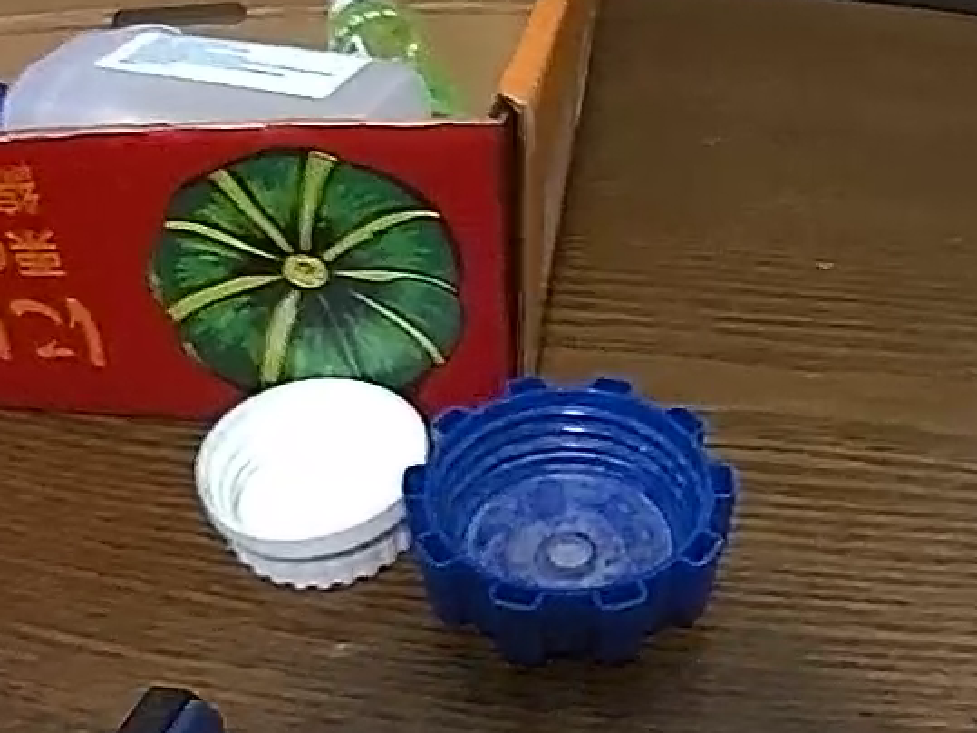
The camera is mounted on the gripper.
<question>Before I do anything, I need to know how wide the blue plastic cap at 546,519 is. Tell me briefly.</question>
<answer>I'd put it at 0.051 m.</answer>
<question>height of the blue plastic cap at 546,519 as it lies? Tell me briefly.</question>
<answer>It's 0.022 m tall.</answer>
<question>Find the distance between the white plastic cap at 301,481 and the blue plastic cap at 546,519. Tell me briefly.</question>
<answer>Just about 0.043 m.</answer>
